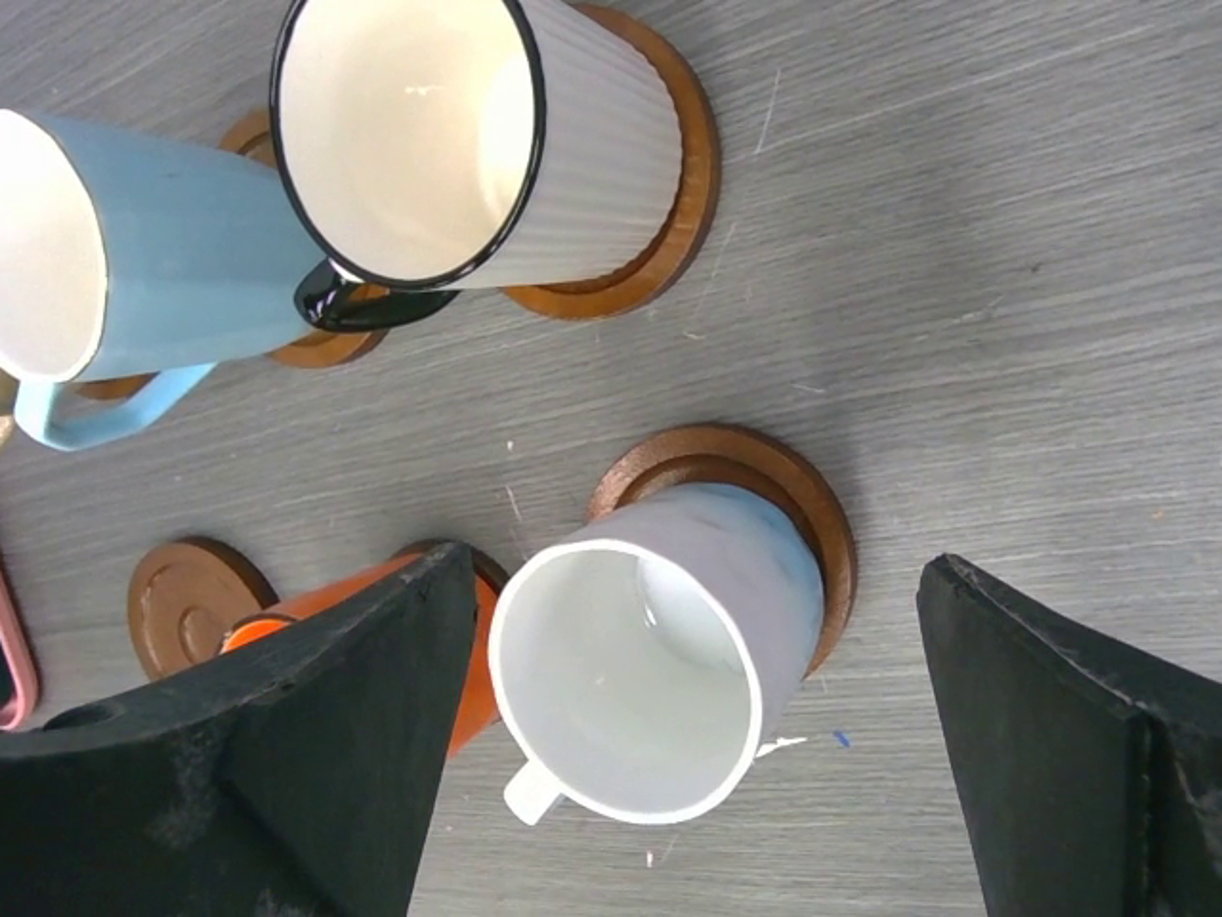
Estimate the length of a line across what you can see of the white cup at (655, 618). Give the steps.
True size ≈ 9.4 cm
Edges: (641, 500), (680, 822)
Apparent size = √((680 − 641)² + (822 − 500)²) = 324 px
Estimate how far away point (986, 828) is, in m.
0.115
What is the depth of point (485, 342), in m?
0.342
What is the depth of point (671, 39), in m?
0.288
